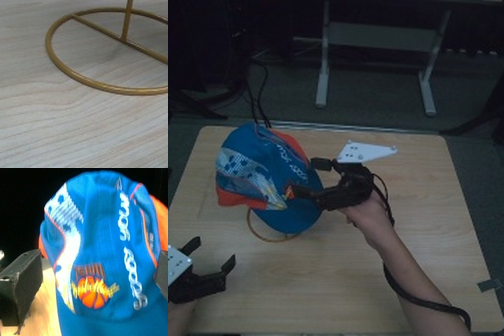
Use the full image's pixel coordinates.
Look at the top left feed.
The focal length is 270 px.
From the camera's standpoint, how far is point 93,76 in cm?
23.0

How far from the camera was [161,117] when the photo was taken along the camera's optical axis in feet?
0.653

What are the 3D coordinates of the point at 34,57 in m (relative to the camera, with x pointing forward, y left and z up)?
(0.248, 0.046, 0.026)

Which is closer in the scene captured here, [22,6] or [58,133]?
[58,133]

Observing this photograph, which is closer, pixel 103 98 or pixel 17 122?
pixel 17 122

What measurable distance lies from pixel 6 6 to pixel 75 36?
4.35 inches

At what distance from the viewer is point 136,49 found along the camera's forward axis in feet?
0.876

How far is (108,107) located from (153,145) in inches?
1.71

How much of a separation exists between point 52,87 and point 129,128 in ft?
0.229

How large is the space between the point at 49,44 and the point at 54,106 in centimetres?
8.1

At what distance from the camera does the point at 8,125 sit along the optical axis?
18.5cm

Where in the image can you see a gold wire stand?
[126,45]

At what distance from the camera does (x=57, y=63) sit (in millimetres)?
239

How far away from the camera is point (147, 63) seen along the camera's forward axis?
25.0 cm

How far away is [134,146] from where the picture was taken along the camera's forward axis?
177 millimetres

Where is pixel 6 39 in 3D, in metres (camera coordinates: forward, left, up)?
(0.270, 0.079, 0.045)

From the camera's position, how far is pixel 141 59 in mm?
254

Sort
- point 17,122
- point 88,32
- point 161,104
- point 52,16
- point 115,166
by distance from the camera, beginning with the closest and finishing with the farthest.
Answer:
point 115,166, point 17,122, point 161,104, point 88,32, point 52,16
